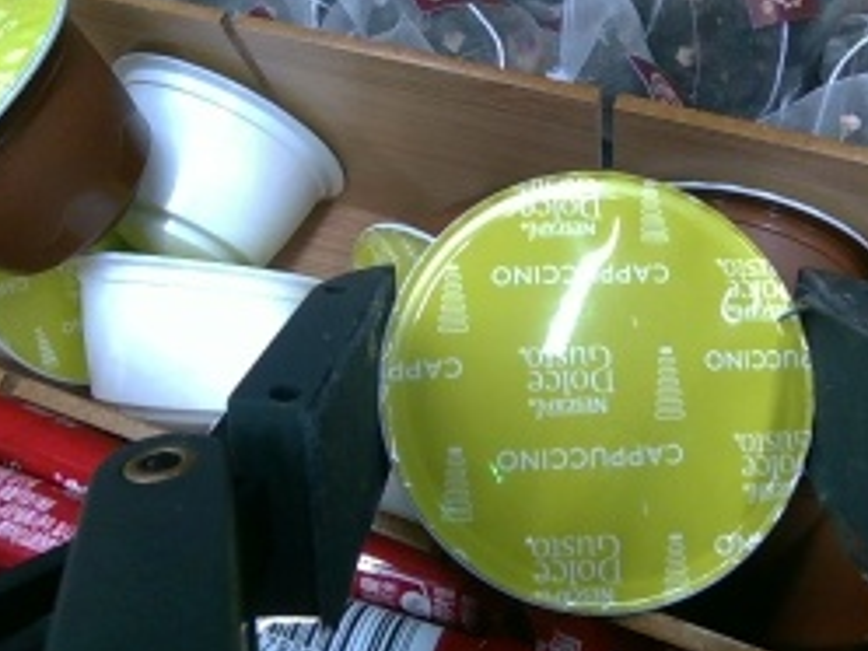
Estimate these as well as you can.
How wide should I open the fingers to get around the brown coffee capsule? Report lengths in inches.
Answer: 1.8
What is the depth value of the brown coffee capsule? Report lengths in inches.
Answer: 3.1
